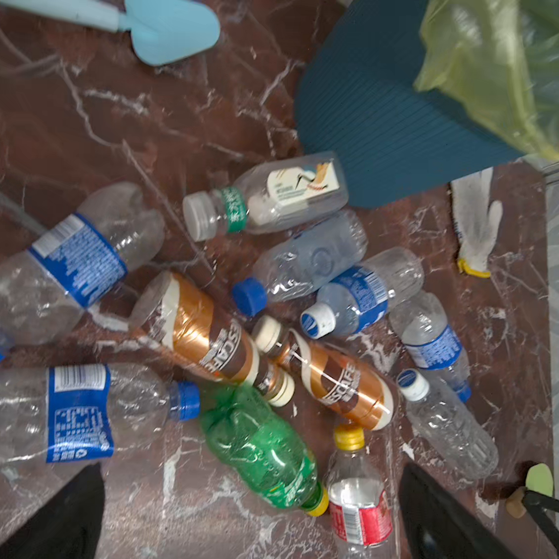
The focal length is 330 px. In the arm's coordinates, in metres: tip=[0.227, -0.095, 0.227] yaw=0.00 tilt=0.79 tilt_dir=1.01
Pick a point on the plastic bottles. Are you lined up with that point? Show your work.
Plastic bottles: pixel (65, 415)
Spot straight below the gripper: (132, 407)
Error right in the picture ~ -0.045 m
Error up in the picture ~ -0.001 m
Picture right, in the arm's axes = (cos(yaw), sin(yaw)) = (cos(0.00), sin(0.00)) = (1.000, 0.000)
Picture up, in the arm's axes = (-sin(yaw), cos(yaw)) = (0.000, 1.000)
Move = error right * picture right + error up * picture up = -0.045 * (1.000, 0.000) + (-0.001) * (0.000, 1.000) = (-0.045, -0.001) m
Goal = tip + move = (0.227, -0.095) + (-0.045, -0.001) = (0.182, -0.096) m
Length of the move = sqrt((-0.045)**2 + (-0.001)**2) = 0.045 m
Lined up (within 0.02 m)? 0.045 >= 0.02, so no
